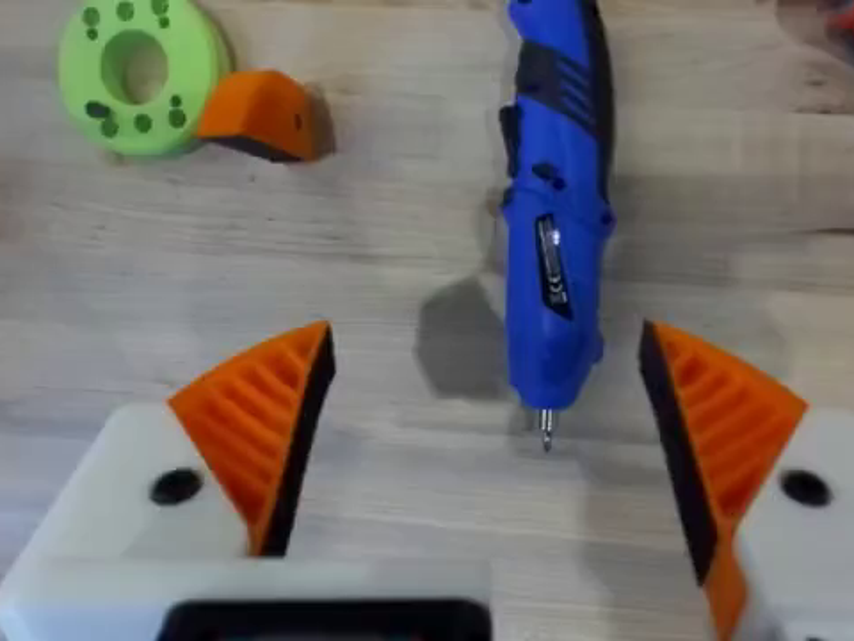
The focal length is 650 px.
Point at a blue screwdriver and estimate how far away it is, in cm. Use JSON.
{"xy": [555, 121], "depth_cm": 30.6}
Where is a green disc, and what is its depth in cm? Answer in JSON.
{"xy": [116, 27], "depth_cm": 33.5}
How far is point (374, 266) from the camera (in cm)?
35.9
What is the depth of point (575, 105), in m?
0.30
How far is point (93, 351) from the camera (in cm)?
37.7
